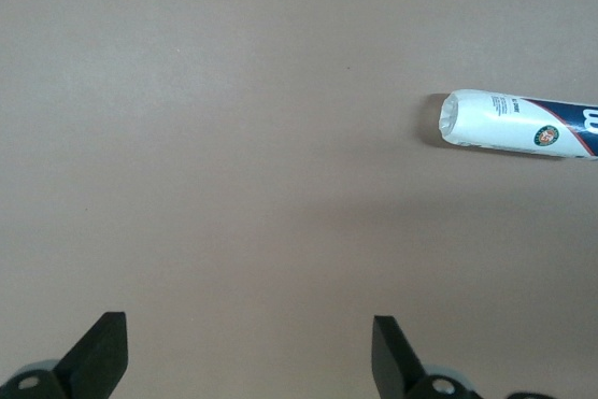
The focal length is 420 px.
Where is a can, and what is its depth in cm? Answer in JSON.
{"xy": [478, 118], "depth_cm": 53.1}
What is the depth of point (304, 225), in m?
0.63
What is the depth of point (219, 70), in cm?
59.0
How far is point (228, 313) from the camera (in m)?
0.66
